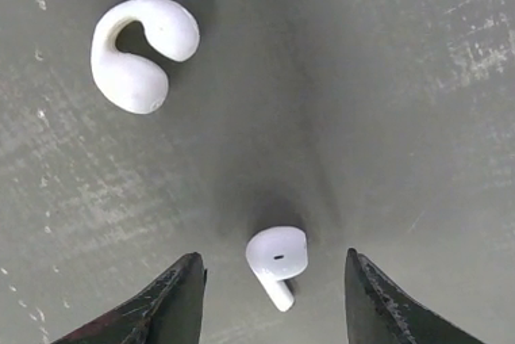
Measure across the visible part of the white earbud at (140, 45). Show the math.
True size ≈ 2.7 cm
Edge pixels: (107, 98), (169, 1)
Size in pixels = √((169 - 107)² + (98 - 1)²) = 115 px
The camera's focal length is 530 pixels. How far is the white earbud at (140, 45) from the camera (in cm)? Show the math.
Distance from the camera = focal length · true size / size in pixels = 530 · 2.7 / 115 = 12.4 cm
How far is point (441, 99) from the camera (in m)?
0.137
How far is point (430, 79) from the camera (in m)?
0.135
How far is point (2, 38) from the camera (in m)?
0.131
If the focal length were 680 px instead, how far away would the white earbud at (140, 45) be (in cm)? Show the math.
Distance from the camera = focal length · true size / size in pixels = 680 · 2.7 / 115 = 16.0 cm
